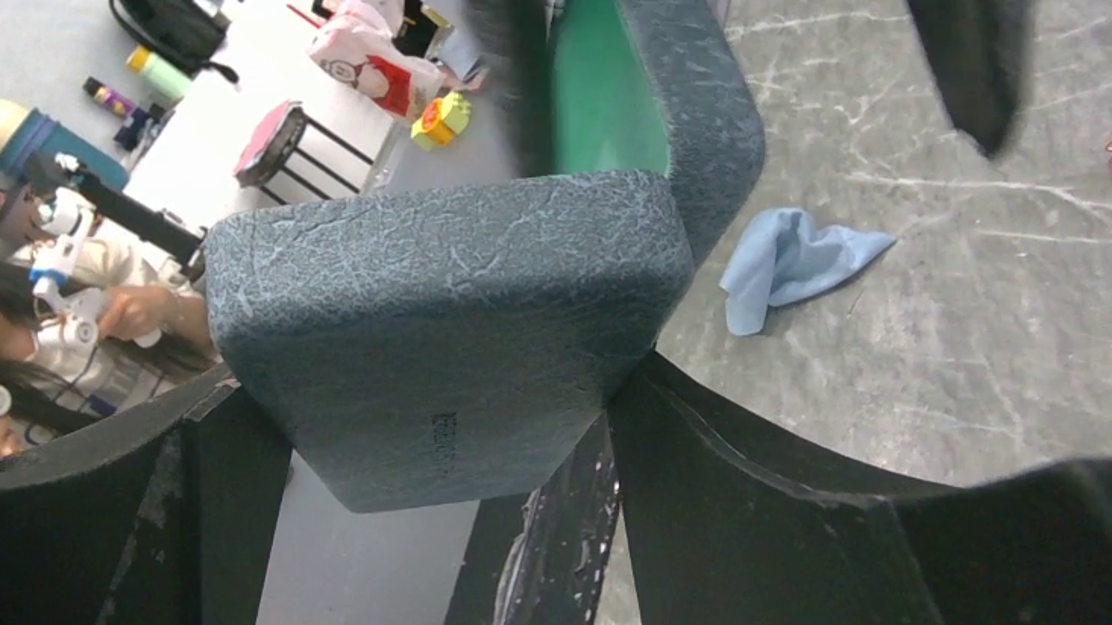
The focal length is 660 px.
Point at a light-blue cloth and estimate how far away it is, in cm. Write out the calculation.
Pixel: (792, 261)
Opposite edges: (768, 209), (817, 293)
Apparent size = √((817 − 768)² + (293 − 209)²) = 97 px
Actual size ≈ 5.8 cm
Depth = focal length × actual size / apparent size = 660 × 5.8 / 97 = 39.5 cm
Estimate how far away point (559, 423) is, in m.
0.137
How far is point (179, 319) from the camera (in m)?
1.019
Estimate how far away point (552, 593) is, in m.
0.410
